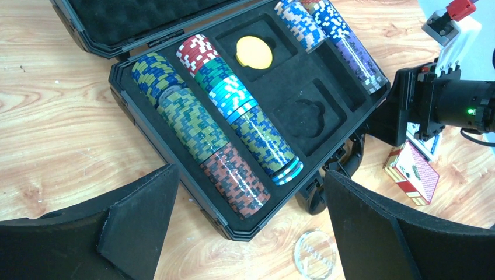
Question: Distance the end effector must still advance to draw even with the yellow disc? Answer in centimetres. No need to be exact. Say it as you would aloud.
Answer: twenty centimetres

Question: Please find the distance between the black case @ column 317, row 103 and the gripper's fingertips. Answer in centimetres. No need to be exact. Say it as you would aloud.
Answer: twenty-two centimetres

